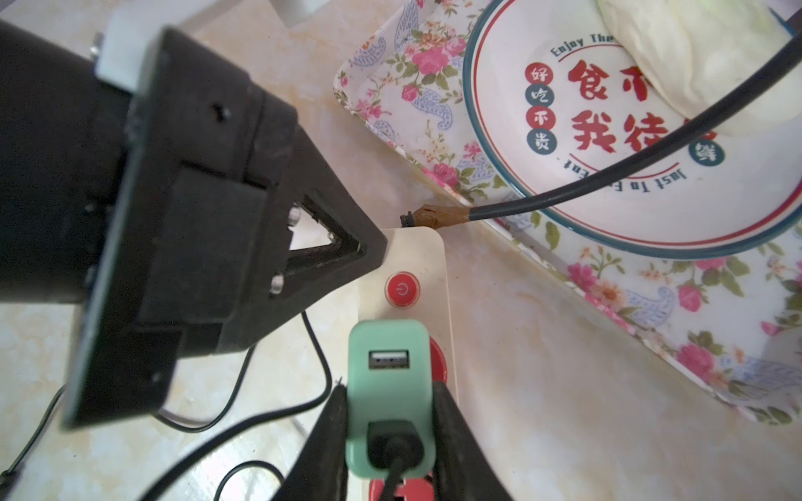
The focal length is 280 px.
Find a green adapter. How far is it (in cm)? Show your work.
Pixel: (388, 345)
Opposite edges: (347, 399), (432, 398)
Apparent span = √((432 − 347)² + (399 − 398)²) = 85 px
Actual span ≈ 2.6 cm
Distance = focal length × actual span ÷ apparent span = 280 × 2.6 ÷ 85 = 8.6 cm
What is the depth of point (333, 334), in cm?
16.6
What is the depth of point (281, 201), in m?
0.08
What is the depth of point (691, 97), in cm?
16.1
